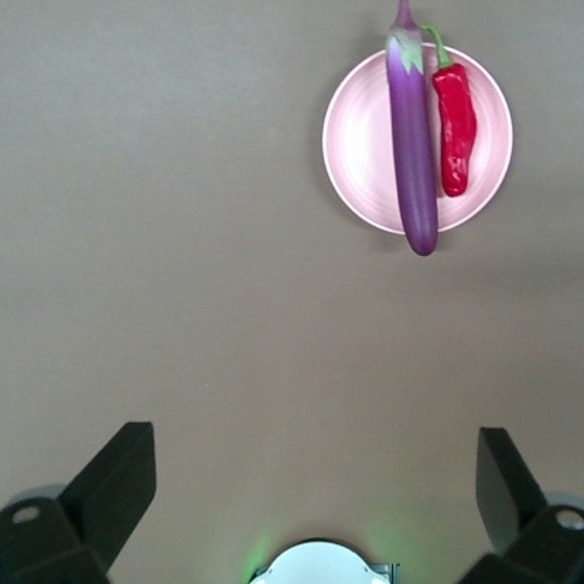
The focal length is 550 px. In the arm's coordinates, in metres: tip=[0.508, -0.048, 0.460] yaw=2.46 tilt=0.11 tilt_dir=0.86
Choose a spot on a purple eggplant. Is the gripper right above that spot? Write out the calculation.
Purple eggplant: at (413, 150)
Where the gripper would land: (342, 227)
Gap right in the image ~ 0.073 m
Gap up in the image ~ 0.085 m
Image right, in the arm's axes = (cos(yaw), sin(yaw)) = (cos(2.46), sin(2.46)) = (-0.777, 0.630)
Image up, in the arm's axes = (-sin(yaw), cos(yaw)) = (-0.630, -0.777)
Move = gap right * image right + gap up * image up = 0.073 * (-0.777, 0.630) + 0.085 * (-0.630, -0.777) = (-0.110, -0.020) m
Goal = tip + move = (0.508, -0.048) + (-0.110, -0.020) = (0.398, -0.068) m
Length of the move = sqrt((-0.110)**2 + (-0.020)**2) = 0.112 m
Lined up (within 0.02 m)? 0.112 >= 0.02, so no
